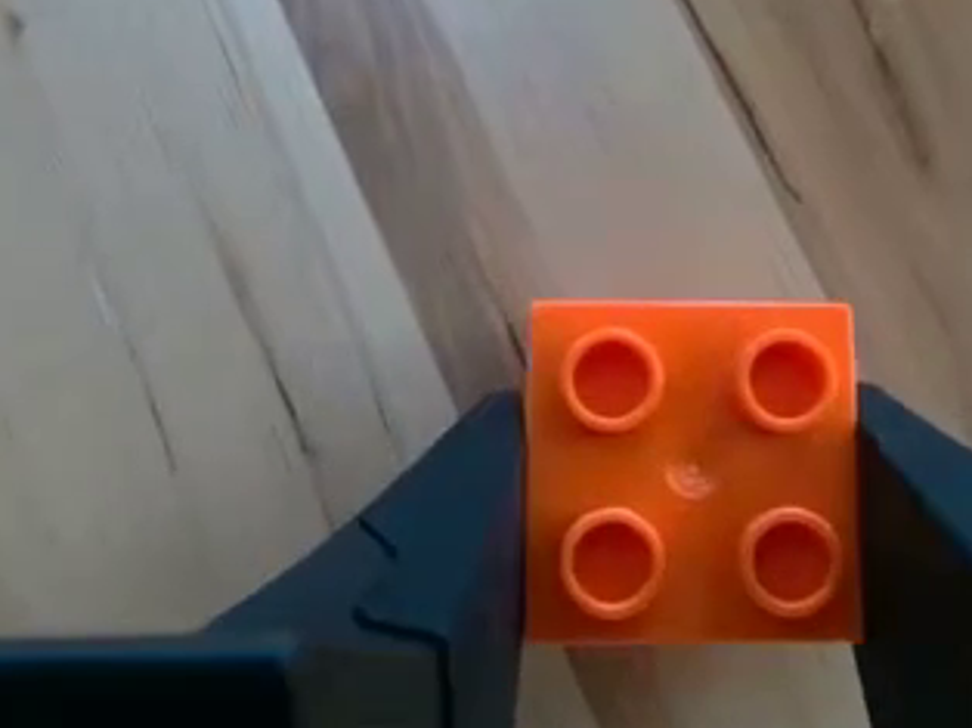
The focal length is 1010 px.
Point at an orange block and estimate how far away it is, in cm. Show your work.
Location: (691, 540)
Endpoints: (693, 305), (693, 639)
Size in the image = 639 - 305 = 334 px
True size ≈ 3.0 cm
Distance = focal length * true size / size in the image = 1010 * 3.0 / 334 = 9.1 cm
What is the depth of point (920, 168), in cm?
12.0
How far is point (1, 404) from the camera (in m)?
0.11
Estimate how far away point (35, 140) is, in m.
0.12
